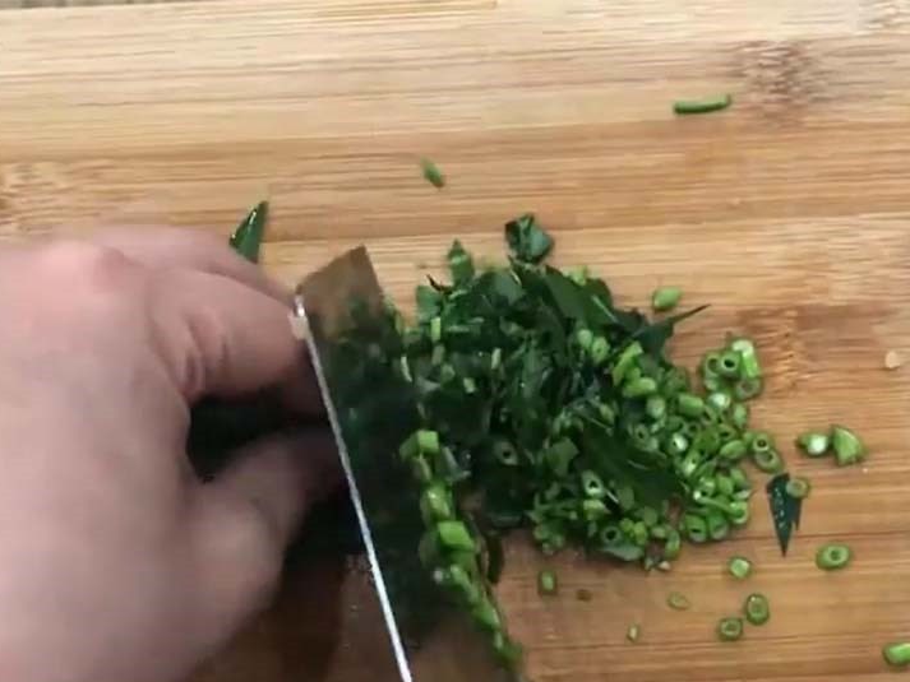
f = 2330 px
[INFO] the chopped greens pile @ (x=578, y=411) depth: 0.56 meters
